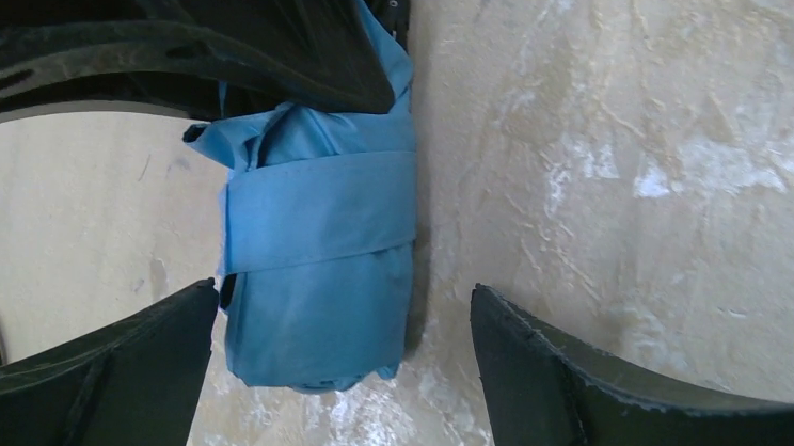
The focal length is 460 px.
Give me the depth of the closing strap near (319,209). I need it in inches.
approximately 5.5 inches

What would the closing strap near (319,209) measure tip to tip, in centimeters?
approximately 6.2 centimeters

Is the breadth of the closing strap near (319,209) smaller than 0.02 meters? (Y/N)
N

